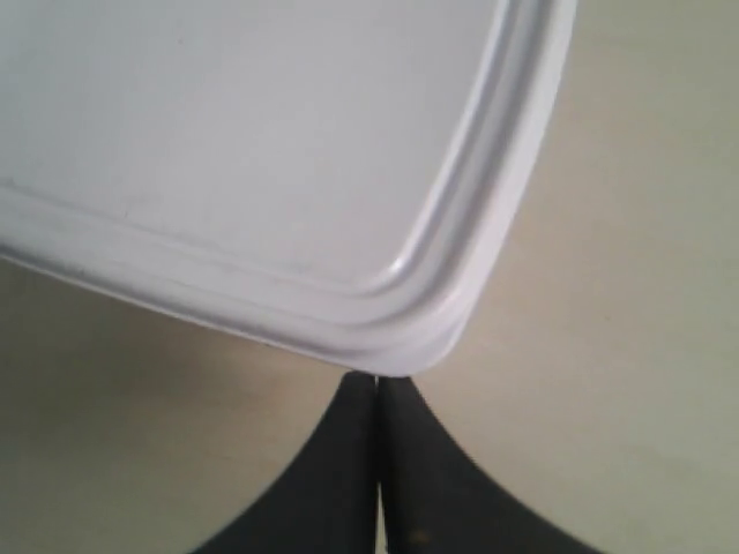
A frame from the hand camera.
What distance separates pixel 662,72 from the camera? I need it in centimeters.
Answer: It's about 19.2 cm away.
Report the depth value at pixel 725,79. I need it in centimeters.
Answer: 18.7 cm or so.
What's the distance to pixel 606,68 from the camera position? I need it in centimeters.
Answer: About 19.6 cm from the camera.
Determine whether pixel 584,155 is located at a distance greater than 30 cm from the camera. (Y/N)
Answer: N
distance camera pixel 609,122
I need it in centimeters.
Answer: 18.8 cm, roughly.
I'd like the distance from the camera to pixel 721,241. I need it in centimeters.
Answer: Approximately 16.8 cm.
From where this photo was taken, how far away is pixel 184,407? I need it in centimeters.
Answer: 17.4 cm, roughly.
